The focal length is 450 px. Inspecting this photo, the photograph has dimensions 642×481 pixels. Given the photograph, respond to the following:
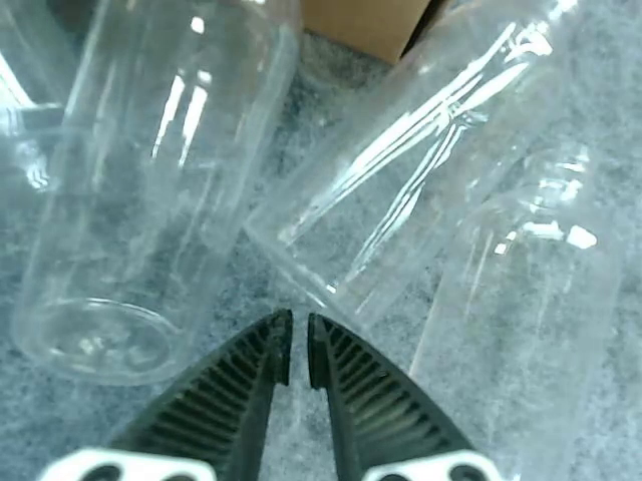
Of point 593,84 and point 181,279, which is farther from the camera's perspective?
point 593,84

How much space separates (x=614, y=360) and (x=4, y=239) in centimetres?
18.4

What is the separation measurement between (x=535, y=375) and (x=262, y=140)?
110 mm

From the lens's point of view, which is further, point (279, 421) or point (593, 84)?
point (593, 84)

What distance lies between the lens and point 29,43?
133 mm

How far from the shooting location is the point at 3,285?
125 millimetres

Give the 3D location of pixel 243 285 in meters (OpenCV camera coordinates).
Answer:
(-0.026, 0.013, 0.132)

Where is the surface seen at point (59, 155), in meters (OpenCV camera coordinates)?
(-0.078, -0.024, 0.130)

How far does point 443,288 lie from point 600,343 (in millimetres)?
53

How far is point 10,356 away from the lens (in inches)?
4.85

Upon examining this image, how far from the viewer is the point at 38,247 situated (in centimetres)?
12.7

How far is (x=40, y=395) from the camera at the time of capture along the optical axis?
0.123 m

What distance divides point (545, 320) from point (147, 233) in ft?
0.402

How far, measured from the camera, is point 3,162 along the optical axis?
0.128m

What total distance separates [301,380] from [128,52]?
10.9 centimetres

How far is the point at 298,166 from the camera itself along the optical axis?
0.137 metres

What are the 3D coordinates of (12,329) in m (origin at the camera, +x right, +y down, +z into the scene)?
(-0.088, 0.024, 0.124)

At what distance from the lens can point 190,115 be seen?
0.136 m

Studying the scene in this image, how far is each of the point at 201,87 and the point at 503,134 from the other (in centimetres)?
9.5

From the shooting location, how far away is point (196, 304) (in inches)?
5.12
